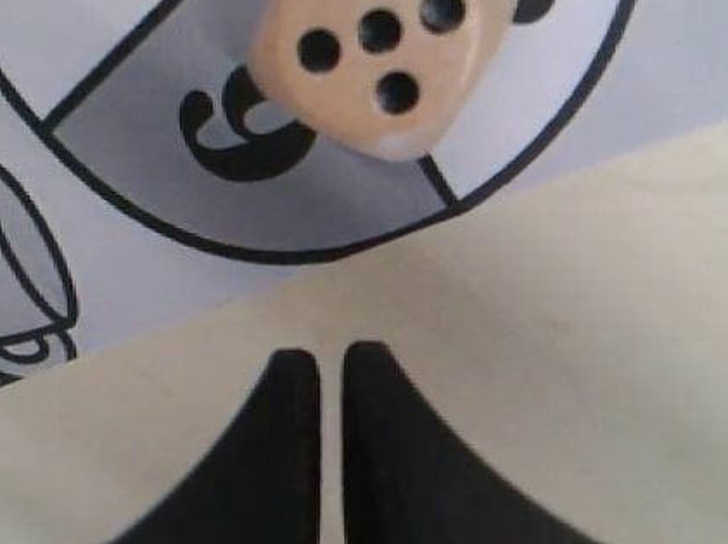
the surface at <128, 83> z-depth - 136 mm.
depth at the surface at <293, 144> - 140 mm.
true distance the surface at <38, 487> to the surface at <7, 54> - 82 mm.
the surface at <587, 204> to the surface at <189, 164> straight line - 66 mm.
